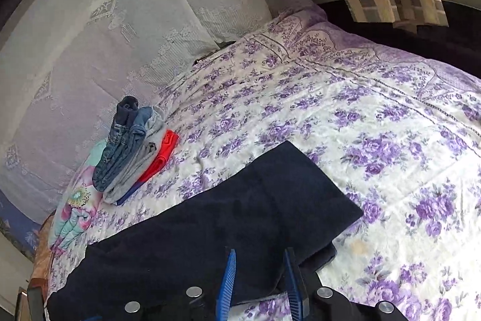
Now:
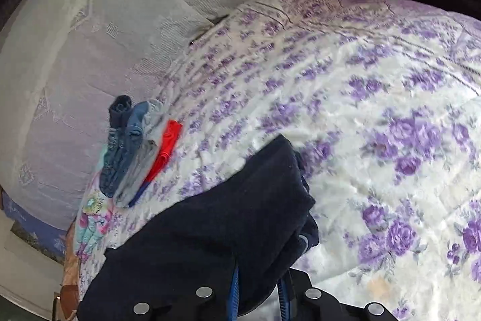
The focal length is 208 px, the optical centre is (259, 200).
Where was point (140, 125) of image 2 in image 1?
[144, 126]
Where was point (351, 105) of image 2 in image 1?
[335, 129]
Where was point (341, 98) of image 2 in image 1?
[327, 124]
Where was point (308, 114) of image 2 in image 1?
[301, 134]
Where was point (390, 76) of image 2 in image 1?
[366, 110]
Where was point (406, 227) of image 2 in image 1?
[374, 205]
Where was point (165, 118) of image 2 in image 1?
[165, 126]
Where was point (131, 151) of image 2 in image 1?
[131, 150]
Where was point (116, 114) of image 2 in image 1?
[124, 112]
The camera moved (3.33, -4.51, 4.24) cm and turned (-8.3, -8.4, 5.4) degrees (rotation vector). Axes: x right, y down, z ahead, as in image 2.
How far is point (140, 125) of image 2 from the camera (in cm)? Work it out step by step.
Same point in image 1: (144, 126)
Lens distortion: too large to triangulate
Depth by eye ~ 39.0 cm
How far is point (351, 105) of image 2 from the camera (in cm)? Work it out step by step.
Same point in image 1: (335, 129)
Lens distortion: too large to triangulate
Depth by eye ~ 17.6 cm
